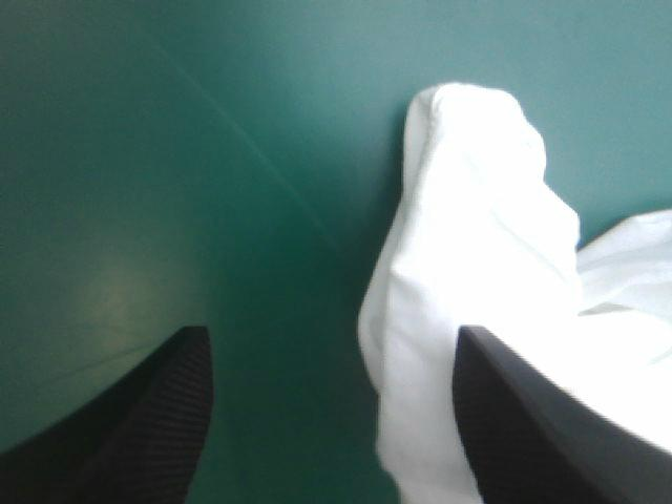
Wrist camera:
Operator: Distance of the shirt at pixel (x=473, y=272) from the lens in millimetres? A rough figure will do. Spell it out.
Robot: one hundred thirty-nine millimetres
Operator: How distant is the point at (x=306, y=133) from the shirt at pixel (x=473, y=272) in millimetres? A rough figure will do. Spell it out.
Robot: seventy-eight millimetres
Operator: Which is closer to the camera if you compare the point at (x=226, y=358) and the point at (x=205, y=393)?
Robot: the point at (x=205, y=393)
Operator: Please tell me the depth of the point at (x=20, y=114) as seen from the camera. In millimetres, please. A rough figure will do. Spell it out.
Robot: one hundred eighty-three millimetres
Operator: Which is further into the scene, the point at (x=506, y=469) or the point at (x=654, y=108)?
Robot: the point at (x=654, y=108)
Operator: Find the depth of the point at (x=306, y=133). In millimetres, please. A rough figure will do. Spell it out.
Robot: one hundred eighty-two millimetres
